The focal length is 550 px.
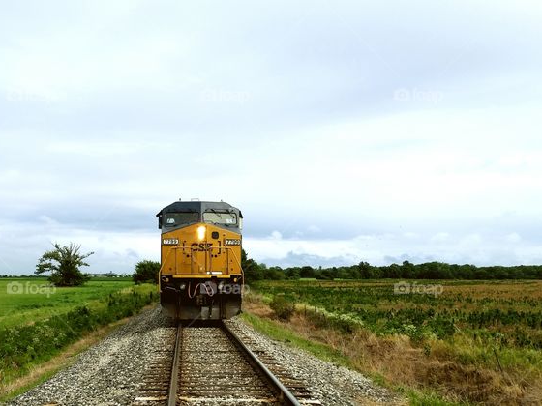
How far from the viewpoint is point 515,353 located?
13117 mm

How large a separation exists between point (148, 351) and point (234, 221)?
740 cm

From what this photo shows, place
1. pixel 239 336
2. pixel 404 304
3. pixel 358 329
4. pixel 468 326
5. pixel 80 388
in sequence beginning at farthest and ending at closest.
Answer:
pixel 404 304 → pixel 468 326 → pixel 358 329 → pixel 239 336 → pixel 80 388

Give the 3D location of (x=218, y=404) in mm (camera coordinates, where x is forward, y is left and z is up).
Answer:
(7994, 773, -2930)

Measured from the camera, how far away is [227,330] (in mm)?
16895

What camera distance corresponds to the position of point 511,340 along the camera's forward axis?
17.8 m

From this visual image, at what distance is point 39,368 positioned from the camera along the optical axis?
1344 centimetres

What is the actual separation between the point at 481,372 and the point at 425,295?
136 ft

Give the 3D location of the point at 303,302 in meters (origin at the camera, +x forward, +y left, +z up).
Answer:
(35.10, -1.95, -6.22)

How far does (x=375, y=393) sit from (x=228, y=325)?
32.1 ft

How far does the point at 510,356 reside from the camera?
1241cm

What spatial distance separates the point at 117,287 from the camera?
70681mm

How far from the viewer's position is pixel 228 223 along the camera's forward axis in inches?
758

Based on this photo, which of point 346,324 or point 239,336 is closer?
point 239,336

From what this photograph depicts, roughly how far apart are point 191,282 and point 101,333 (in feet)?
18.0

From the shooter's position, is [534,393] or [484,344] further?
[484,344]

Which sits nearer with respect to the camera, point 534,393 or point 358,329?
point 534,393

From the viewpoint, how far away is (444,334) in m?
17.8

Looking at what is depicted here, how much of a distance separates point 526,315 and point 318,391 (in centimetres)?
2259

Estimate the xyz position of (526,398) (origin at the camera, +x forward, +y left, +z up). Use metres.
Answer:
(9.36, -4.03, -3.13)

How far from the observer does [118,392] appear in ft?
28.9

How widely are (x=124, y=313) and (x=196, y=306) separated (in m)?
10.2

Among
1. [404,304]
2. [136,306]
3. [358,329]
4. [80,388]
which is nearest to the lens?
[80,388]
